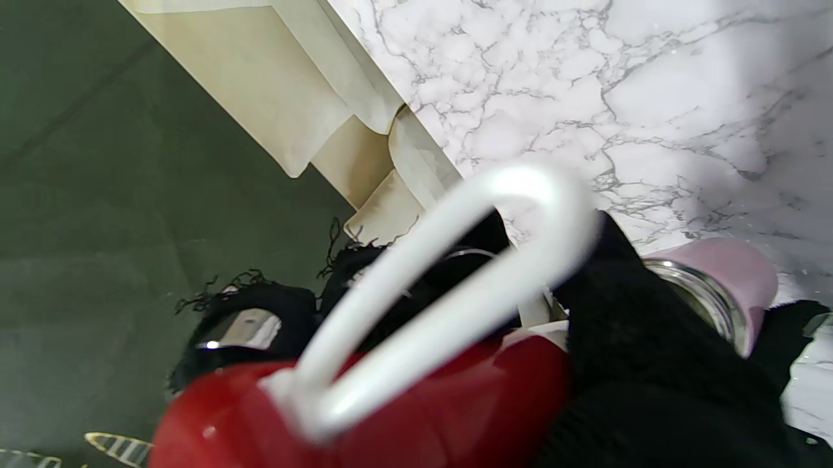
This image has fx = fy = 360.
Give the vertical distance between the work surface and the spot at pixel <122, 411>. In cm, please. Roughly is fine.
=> It's 55 centimetres up.
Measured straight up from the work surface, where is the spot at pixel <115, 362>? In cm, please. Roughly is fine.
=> Its height is 50 centimetres.
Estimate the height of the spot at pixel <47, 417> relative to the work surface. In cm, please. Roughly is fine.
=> Its height is 59 centimetres.
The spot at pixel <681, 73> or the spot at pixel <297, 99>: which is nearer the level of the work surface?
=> The spot at pixel <681, 73> is lower.
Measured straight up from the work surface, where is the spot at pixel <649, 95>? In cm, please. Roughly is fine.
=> It's 0 centimetres up.
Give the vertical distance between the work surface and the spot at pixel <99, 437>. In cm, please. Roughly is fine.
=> It's 59 centimetres up.
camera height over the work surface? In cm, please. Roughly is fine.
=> The camera is at 26 centimetres.
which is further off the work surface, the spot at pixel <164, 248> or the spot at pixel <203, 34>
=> The spot at pixel <164, 248> is higher.
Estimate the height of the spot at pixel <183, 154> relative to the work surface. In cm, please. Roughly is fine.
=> Its height is 24 centimetres.
